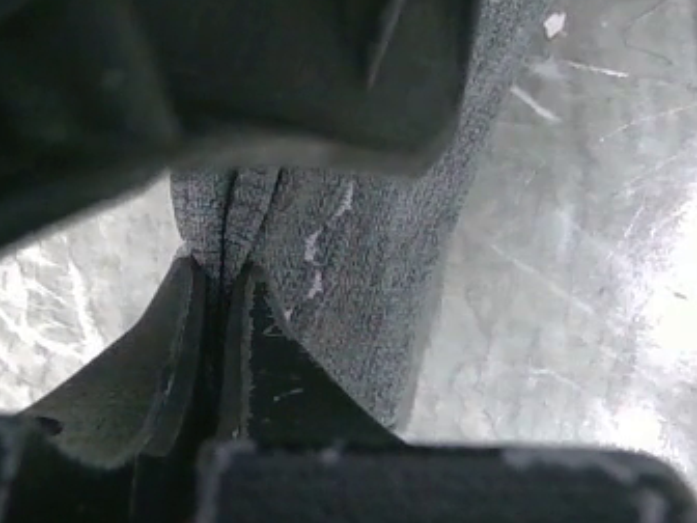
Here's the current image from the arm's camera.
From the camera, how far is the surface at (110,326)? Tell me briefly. Looking through the camera, the surface at (110,326) is about 23.4 centimetres away.
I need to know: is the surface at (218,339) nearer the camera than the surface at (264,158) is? No
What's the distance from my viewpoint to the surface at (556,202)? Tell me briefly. Seen from the camera, the surface at (556,202) lies at a depth of 20.7 centimetres.
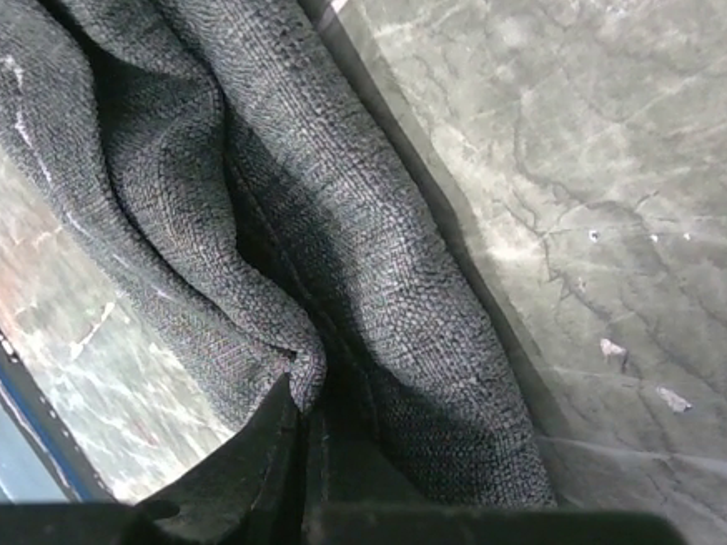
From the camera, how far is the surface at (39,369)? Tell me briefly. Looking through the camera, the surface at (39,369) is about 36.0 centimetres away.
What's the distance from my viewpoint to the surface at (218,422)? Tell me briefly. Seen from the camera, the surface at (218,422) lies at a depth of 21.8 centimetres.
